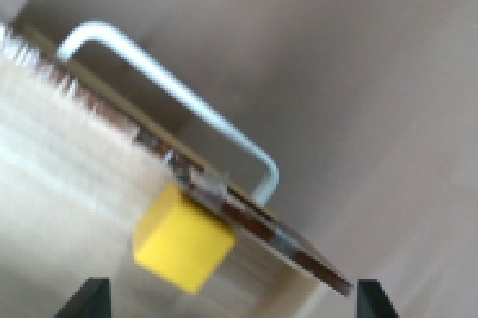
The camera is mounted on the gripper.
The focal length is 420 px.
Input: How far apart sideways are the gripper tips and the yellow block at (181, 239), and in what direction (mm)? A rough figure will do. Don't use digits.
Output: left forty millimetres
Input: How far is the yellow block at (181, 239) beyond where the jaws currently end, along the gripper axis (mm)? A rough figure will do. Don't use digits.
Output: one hundred thirteen millimetres
